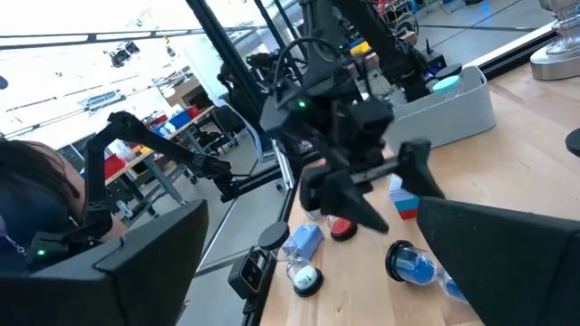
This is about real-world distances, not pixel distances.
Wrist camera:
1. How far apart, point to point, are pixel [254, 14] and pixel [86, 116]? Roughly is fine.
2.9 m
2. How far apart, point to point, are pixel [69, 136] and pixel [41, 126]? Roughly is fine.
0.3 m
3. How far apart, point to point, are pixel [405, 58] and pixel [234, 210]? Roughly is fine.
2.8 m
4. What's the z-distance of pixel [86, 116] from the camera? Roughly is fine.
4.2 m
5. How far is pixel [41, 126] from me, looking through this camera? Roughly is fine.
3.8 m
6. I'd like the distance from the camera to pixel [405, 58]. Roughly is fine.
0.6 m
